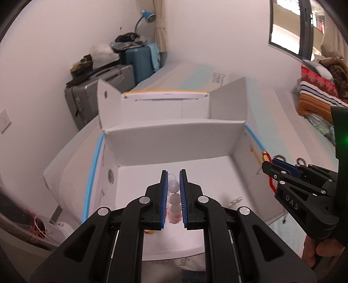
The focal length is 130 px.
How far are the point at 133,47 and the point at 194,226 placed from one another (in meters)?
1.09

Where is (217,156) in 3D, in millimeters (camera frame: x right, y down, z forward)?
(127, 36, 360)

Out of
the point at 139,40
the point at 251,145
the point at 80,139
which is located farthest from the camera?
the point at 139,40

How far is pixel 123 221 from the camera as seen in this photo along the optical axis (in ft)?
0.18

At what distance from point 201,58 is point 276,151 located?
1.07 metres

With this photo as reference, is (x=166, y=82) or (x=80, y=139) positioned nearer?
(x=80, y=139)

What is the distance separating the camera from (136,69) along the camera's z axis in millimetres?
840

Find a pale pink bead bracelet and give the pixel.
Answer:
(174,196)

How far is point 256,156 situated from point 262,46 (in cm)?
119.3

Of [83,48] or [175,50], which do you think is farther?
[175,50]

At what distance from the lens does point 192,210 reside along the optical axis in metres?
0.07

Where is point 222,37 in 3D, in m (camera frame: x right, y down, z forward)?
(0.445, -0.937, 0.849)

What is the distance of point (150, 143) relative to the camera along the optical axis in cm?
29.2

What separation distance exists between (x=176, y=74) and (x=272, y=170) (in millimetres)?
947

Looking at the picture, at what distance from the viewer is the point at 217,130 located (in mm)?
297

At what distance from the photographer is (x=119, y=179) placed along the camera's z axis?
305 millimetres

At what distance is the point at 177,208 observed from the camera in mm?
104

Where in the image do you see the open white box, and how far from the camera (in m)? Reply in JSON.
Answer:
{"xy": [174, 143], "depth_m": 0.305}

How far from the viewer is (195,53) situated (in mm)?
1037
